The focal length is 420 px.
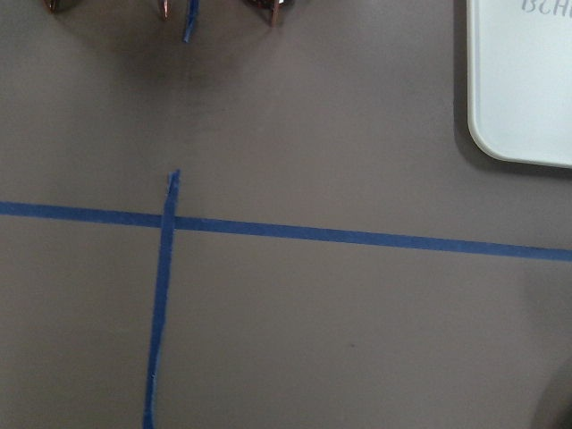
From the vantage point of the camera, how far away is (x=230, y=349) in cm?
30.7

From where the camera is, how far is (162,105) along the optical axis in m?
0.328

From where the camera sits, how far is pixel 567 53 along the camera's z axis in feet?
1.241

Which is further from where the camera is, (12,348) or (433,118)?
(433,118)

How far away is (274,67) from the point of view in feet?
1.127

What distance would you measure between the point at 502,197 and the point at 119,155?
314mm

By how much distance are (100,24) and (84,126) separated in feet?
0.282

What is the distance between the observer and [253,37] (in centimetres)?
34.5

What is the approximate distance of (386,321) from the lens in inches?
12.74

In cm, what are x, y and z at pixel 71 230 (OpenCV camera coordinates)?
(-15.8, 1.0, 30.6)

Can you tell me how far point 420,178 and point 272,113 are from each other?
0.133 meters

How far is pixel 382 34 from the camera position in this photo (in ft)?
1.180

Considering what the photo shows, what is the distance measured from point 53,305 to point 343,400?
8.78 inches

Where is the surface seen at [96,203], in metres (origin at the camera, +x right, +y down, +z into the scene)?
(-0.142, -0.010, 0.311)

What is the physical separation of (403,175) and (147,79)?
22.0 centimetres

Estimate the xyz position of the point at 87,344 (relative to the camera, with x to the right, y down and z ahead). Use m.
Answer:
(-0.142, 0.091, 0.296)

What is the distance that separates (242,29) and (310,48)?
58 millimetres

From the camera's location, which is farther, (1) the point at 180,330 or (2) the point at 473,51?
(2) the point at 473,51

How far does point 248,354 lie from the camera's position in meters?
0.308

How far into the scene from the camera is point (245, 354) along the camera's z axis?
30.8 centimetres

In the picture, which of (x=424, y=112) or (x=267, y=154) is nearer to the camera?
(x=267, y=154)
